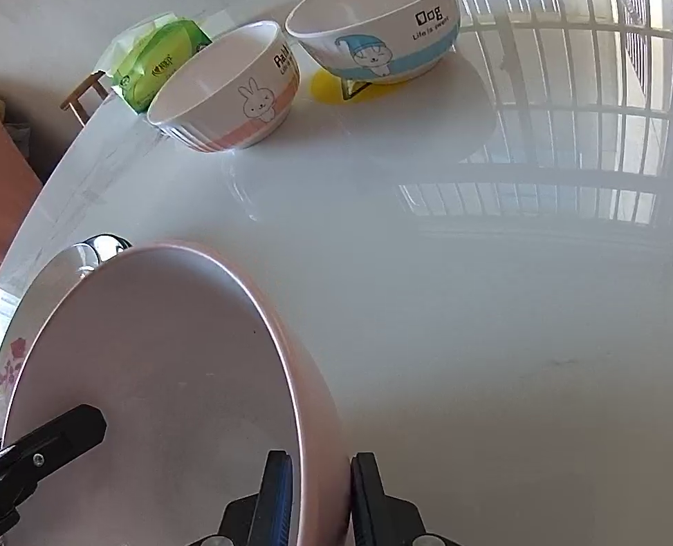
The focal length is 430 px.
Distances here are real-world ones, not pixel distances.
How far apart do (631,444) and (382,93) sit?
0.244m

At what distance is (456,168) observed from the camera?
20.5cm

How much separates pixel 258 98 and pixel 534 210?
0.179 metres

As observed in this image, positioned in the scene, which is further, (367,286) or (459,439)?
(367,286)

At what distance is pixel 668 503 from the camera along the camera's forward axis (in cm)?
9.4

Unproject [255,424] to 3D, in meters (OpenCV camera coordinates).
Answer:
(-0.030, 0.056, 0.150)

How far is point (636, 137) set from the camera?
6.71 inches

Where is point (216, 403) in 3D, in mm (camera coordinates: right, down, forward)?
(-47, 50, 155)

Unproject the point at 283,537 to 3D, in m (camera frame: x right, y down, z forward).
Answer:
(-0.010, 0.052, 0.073)

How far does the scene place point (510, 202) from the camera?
182mm

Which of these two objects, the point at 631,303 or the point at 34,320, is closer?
the point at 631,303

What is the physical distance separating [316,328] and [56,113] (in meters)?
2.232

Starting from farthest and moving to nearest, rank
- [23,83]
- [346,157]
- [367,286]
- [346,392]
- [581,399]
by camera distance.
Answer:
[23,83] → [346,157] → [367,286] → [346,392] → [581,399]

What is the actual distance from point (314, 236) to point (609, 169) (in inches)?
6.04

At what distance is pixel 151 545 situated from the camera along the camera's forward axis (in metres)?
0.139

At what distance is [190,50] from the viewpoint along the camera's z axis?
0.458 m

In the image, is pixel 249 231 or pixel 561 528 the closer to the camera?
pixel 561 528

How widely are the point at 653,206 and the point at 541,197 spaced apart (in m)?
0.054

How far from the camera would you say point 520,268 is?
0.537 ft

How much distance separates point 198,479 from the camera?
15.1 cm

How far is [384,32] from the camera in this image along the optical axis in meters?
0.213

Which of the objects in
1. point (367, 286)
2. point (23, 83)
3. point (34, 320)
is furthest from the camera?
point (23, 83)

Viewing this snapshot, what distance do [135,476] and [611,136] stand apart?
27.7 cm
